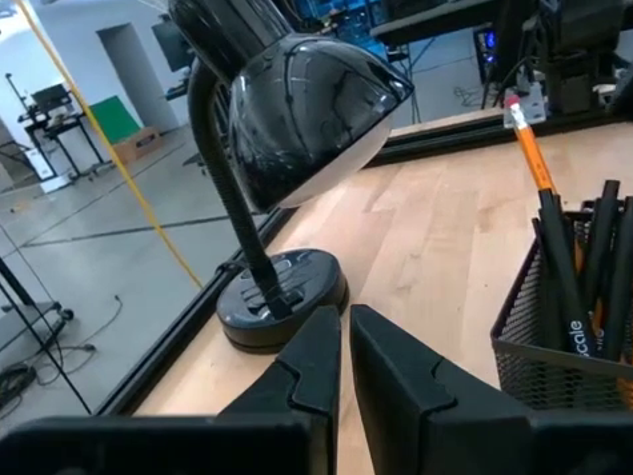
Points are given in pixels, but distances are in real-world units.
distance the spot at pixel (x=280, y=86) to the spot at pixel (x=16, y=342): 112 in
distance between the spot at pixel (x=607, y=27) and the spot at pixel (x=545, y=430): 24 in
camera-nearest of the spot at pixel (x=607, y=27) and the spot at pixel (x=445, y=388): The spot at pixel (x=445, y=388)
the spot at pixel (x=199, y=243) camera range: 119 in
